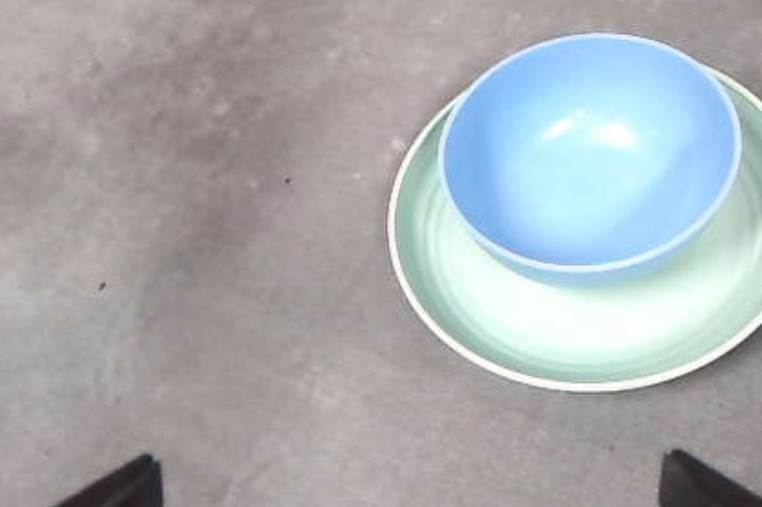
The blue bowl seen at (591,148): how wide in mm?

131mm

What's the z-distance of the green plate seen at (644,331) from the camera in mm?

387mm

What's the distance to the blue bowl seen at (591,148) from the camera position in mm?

446mm

